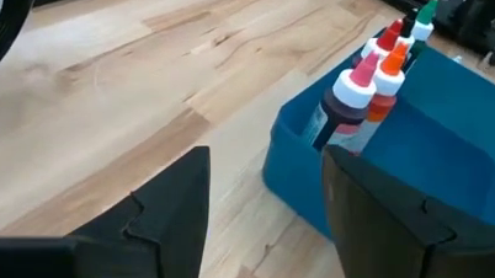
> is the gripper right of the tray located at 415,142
no
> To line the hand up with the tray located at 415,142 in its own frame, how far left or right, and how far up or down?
17.7 centimetres to the right and 12.9 centimetres down
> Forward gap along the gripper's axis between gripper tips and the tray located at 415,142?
27.3 centimetres
